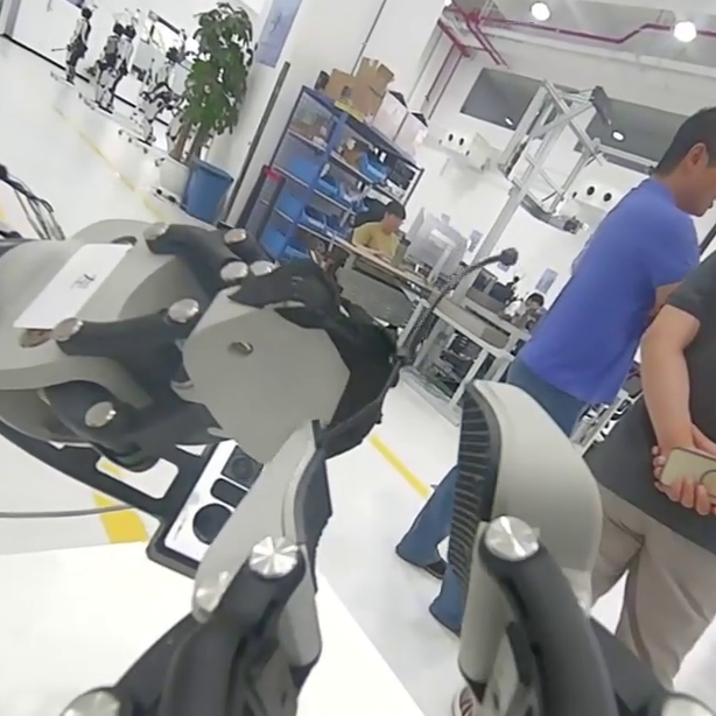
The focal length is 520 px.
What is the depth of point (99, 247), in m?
0.174
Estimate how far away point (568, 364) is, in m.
1.450
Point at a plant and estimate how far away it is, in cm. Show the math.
Position in the image: (225, 32)
Edges: (186, 79), (243, 91)
Size in pixels = √((243 − 186)² + (91 − 79)²) = 58 px
Actual size ≈ 53.7 cm
Distance from the camera = focal length × actual size ÷ size in pixels = 520 × 53.7 ÷ 58 = 481.4 cm
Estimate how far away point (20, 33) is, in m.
5.738
